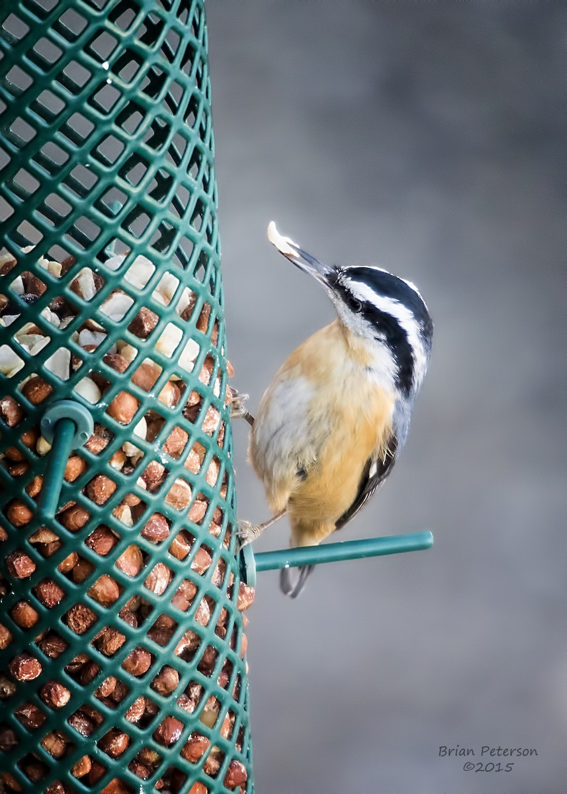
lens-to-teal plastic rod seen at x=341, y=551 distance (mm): 319
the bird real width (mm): 46
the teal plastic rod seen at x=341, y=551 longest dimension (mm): 41
